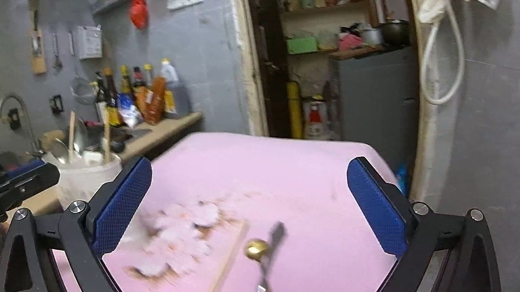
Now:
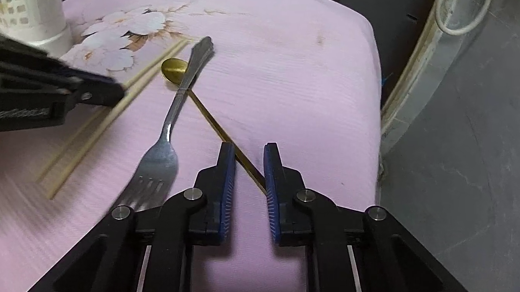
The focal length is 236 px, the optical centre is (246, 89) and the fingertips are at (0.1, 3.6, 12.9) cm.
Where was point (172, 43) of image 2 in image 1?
[233, 229]
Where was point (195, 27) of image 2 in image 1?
[242, 210]
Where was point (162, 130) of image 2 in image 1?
[254, 288]
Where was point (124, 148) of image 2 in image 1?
out of view
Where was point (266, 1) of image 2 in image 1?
[287, 172]
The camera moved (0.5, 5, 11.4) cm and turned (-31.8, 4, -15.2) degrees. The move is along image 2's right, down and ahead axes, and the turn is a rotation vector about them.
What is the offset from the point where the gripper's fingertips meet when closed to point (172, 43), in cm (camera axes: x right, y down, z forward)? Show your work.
Same point in image 1: (233, 229)
Lens distortion: too large to triangulate
Estimated depth ~ 22.4 cm
Right of the camera ~ -7.4 cm
Down from the camera ~ -4.6 cm
From the fingertips = (right, down, depth) - fingertips = (-7.4, -4.6, 22.4) - (0.1, 3.6, 12.9) = (-7.5, -8.2, 9.5) cm
Would the fingertips close on that exact spot? no
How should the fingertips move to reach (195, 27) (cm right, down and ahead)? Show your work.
Same point in image 1: (242, 210)
Lens distortion: too large to triangulate
Estimated depth ~ 25.0 cm
Right of the camera ~ -5.6 cm
Down from the camera ~ -6.9 cm
From the fingertips = (right, down, depth) - fingertips = (-5.6, -6.9, 25.0) - (0.1, 3.6, 12.9) = (-5.7, -10.5, 12.1) cm
Would the fingertips close on that exact spot? no
